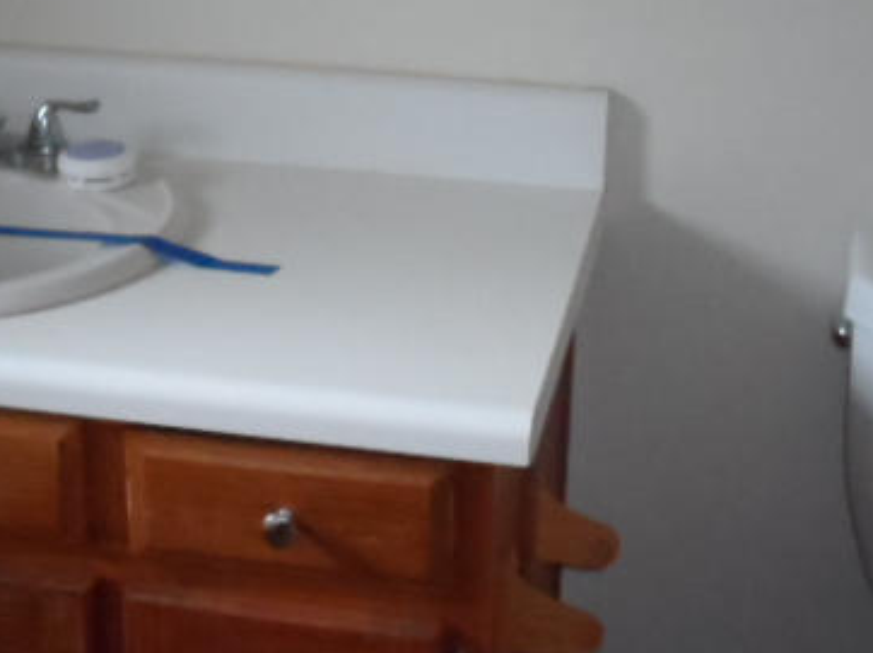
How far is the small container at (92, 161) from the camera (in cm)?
186.5
